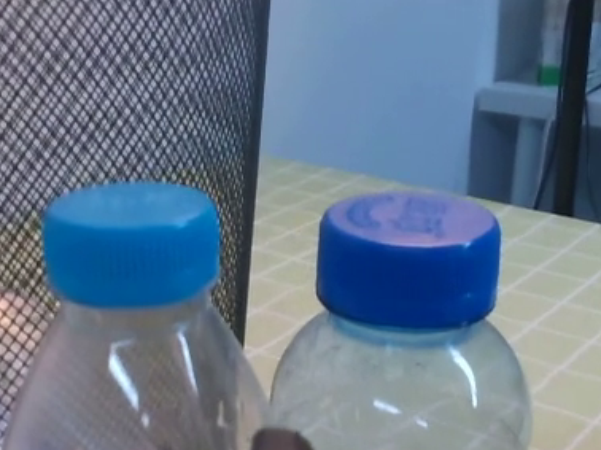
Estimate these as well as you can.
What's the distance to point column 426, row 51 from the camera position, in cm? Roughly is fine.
111 cm
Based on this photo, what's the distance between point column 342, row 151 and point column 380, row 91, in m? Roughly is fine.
0.08 m
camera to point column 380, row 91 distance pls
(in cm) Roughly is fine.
106 cm
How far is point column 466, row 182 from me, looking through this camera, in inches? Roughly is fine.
49 in
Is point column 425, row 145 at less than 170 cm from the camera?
yep
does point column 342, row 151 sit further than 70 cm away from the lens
yep
